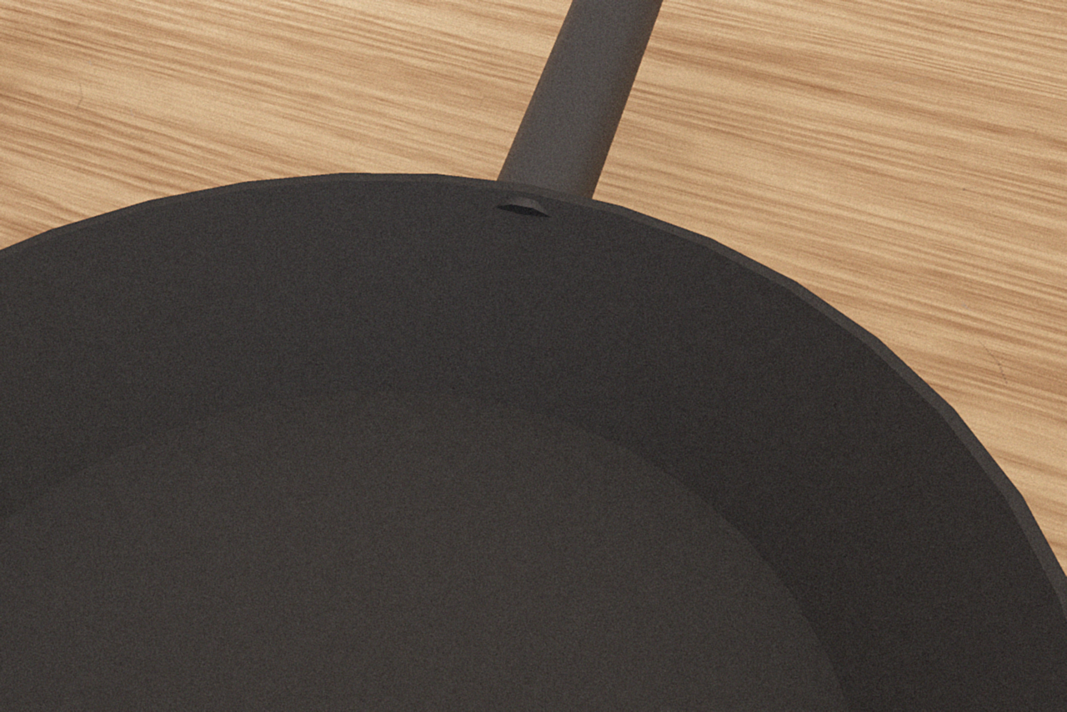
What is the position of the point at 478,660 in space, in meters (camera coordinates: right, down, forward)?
(-0.010, 0.057, 0.234)

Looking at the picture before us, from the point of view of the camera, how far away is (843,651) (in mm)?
231

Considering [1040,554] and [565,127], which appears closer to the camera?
[1040,554]

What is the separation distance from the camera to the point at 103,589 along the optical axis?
0.810ft

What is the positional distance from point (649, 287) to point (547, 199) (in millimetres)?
29

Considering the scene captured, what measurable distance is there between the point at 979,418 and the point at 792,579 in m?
0.069

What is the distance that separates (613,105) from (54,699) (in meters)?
0.174

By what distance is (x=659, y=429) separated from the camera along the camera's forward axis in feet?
0.875

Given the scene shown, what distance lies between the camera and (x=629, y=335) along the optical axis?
0.267 m

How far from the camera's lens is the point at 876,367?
0.765 ft

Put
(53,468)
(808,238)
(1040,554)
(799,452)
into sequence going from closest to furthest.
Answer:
(1040,554) → (799,452) → (53,468) → (808,238)

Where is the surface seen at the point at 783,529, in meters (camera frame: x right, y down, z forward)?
(0.049, 0.034, 0.247)

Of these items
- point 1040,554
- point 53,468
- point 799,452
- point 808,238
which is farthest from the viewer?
point 808,238

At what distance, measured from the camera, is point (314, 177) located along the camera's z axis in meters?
0.275

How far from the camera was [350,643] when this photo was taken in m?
0.237

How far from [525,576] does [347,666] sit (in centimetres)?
3.9

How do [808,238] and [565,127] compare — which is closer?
[565,127]

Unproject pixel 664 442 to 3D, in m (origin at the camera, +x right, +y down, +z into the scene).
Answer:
(0.028, 0.018, 0.266)

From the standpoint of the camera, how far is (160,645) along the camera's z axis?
0.237 m

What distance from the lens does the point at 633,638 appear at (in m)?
0.237

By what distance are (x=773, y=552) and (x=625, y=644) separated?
0.036 meters

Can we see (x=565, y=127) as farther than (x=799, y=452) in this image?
Yes

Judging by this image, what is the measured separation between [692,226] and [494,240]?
0.259 ft
